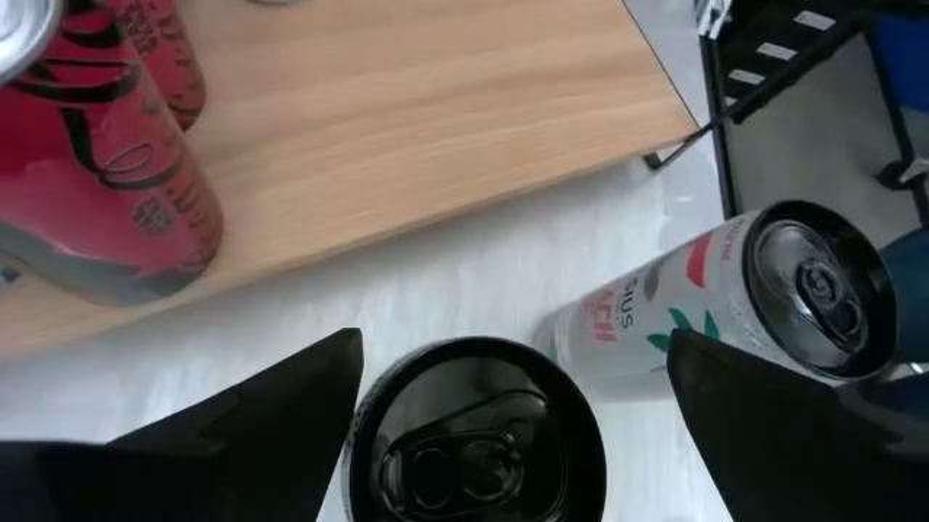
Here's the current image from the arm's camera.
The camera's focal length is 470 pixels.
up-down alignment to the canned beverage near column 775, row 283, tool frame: Up 0.6 cm.
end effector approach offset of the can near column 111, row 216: 2.3 cm.
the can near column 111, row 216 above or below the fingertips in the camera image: Above.
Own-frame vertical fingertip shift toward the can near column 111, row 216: Up.
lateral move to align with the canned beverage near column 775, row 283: Right 7.7 cm.
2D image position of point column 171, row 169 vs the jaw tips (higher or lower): Higher.
